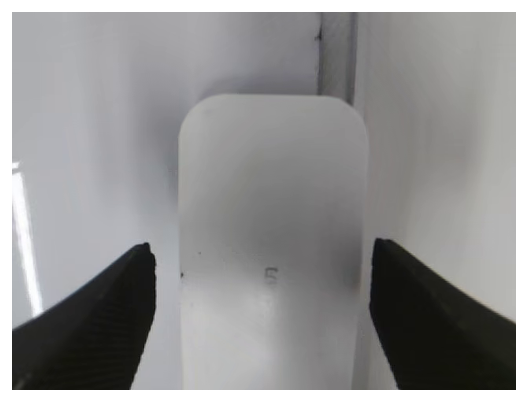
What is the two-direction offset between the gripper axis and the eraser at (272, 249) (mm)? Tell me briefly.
I'd say 4 mm right and 0 mm up.
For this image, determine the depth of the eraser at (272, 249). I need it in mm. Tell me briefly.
Depth: 130 mm.
